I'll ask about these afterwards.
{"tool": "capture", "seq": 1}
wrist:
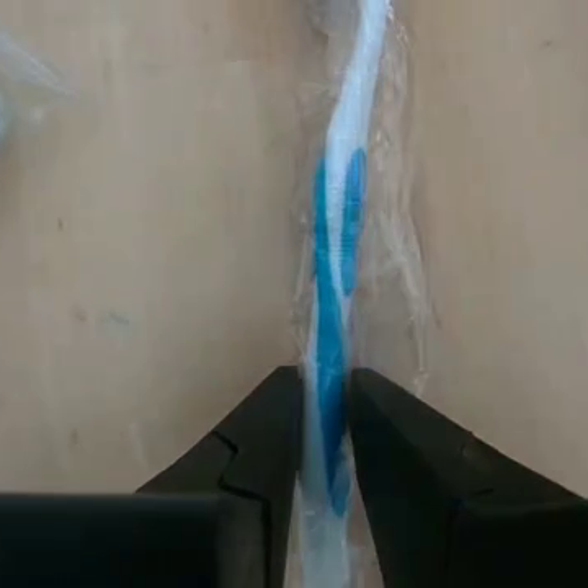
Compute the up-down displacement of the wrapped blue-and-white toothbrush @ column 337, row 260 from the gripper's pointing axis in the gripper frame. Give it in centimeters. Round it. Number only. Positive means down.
-3
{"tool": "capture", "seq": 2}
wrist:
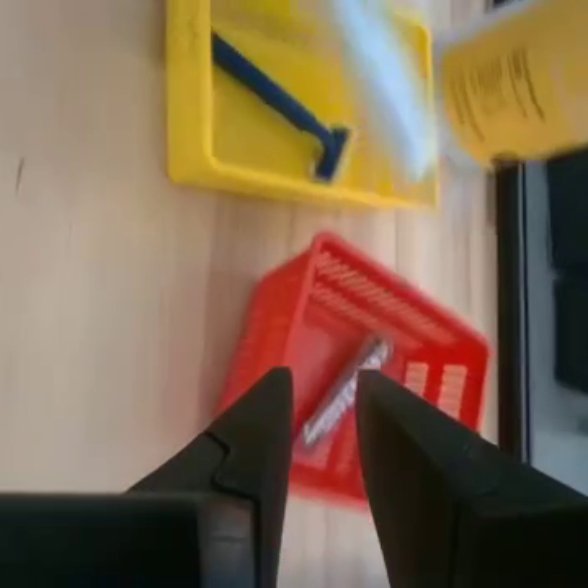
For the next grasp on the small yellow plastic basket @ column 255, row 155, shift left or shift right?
left
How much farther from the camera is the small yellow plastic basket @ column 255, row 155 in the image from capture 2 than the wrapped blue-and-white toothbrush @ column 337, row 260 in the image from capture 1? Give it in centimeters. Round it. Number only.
19
